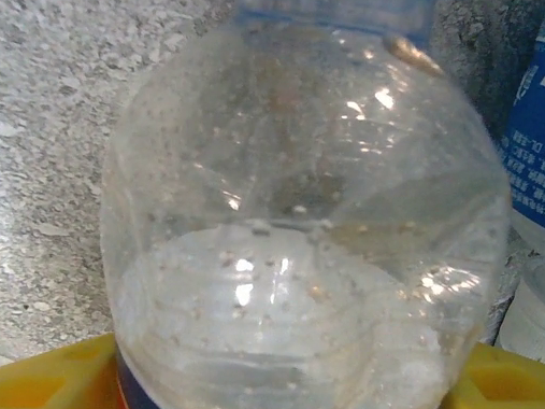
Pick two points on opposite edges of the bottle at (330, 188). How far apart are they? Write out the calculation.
Actual size ≈ 8.5 cm
Edges: (103, 188), (508, 188)
Apparent size = 508 - 103 = 405 px
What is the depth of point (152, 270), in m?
0.063
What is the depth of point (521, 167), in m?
0.088
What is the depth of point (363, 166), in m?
0.073
